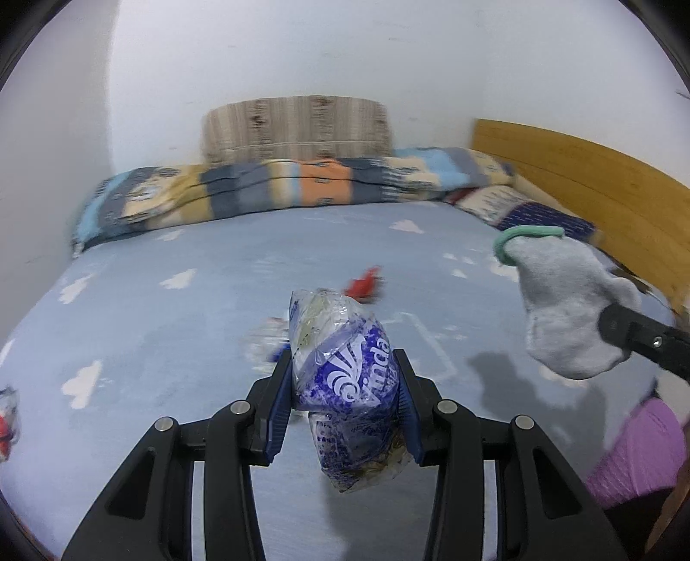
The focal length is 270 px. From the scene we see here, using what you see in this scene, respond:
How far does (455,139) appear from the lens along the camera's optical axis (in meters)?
1.220

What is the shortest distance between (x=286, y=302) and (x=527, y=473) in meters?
0.396

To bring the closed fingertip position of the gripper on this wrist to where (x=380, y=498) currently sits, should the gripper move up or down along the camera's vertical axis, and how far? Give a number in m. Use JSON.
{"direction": "down", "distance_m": 0.150}

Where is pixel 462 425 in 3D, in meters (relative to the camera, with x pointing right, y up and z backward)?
(0.034, -0.040, -0.063)

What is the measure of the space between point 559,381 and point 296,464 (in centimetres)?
35.1

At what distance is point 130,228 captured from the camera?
2.231ft

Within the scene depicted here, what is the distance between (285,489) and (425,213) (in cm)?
84.2

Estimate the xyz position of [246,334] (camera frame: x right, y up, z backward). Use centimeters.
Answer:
(-13.6, -6.5, -34.8)

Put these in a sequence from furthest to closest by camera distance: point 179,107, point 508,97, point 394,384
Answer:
point 508,97
point 179,107
point 394,384

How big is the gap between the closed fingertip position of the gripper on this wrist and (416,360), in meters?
0.213

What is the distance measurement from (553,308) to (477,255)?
1.725 ft

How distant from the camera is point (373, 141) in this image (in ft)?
3.141

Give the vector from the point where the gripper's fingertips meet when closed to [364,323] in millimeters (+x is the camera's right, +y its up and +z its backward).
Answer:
(8, 20, 24)

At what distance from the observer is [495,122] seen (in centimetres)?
103.1

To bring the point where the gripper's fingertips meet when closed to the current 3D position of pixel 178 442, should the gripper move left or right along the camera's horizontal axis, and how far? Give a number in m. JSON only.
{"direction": "left", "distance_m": 0.048}

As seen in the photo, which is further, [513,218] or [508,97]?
[508,97]

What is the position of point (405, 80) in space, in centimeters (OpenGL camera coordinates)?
(30.2, 101.9, -98.9)

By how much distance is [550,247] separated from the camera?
10.7cm

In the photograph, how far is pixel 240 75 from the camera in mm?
807

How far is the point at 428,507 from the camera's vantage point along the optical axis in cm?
16.7

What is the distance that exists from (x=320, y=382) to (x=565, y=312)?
12.4 centimetres

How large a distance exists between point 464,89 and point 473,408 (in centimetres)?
156.2

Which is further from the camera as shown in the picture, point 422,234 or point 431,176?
point 431,176

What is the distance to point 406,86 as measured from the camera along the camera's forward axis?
3.313 ft

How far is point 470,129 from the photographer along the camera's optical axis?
3.931ft

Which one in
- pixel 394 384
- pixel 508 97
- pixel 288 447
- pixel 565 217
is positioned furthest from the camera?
pixel 508 97

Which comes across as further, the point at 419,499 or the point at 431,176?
the point at 431,176
